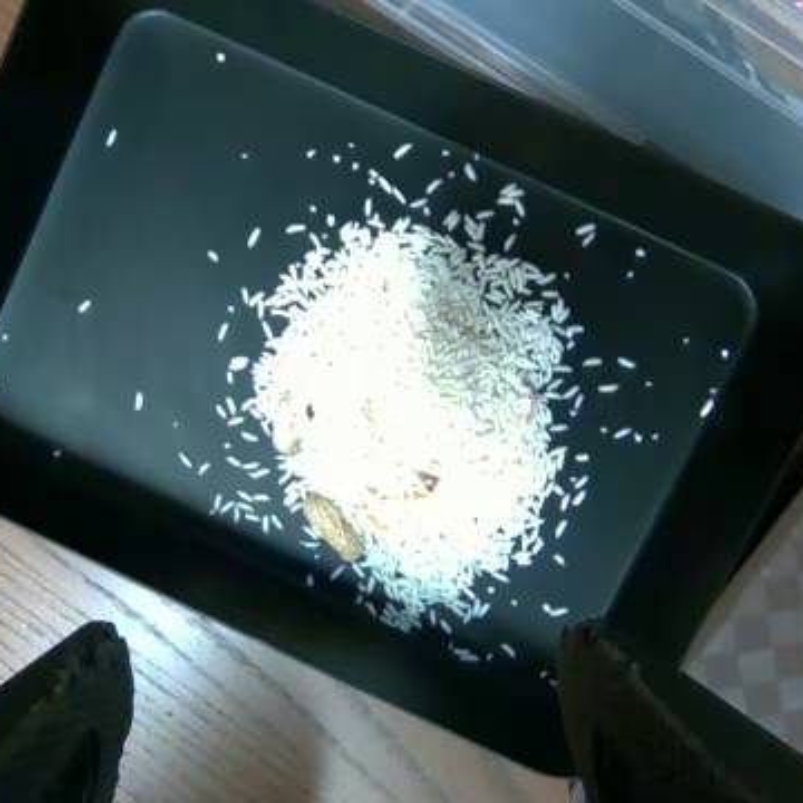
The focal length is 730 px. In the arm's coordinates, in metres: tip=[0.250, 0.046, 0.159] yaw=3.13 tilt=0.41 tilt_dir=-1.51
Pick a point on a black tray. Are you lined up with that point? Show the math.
Black tray: at (81, 219)
Where the gripper would land: (349, 476)
Error right in the image ≈ -0.098 m
Error up in the image ≈ 0.093 m
Image right, in the arm's axes = (cos(yaw), sin(yaw)) = (cos(3.13), sin(3.13)) = (-1.000, 0.012)
Image up, in the arm's axes = (-sin(yaw), cos(yaw)) = (-0.012, -1.000)
Move = error right × image right + error up × image up = -0.098 × (-1.000, 0.012) + 0.093 × (-0.012, -1.000) = (0.097, -0.094) m
Goal = tip + move = (0.250, 0.046) + (0.097, -0.094) = (0.347, -0.048) m
Distance to move = √(0.097² + (-0.094)²) = 0.135 m
Lined up (within 0.02 m)? 0.135 ≥ 0.02, so no
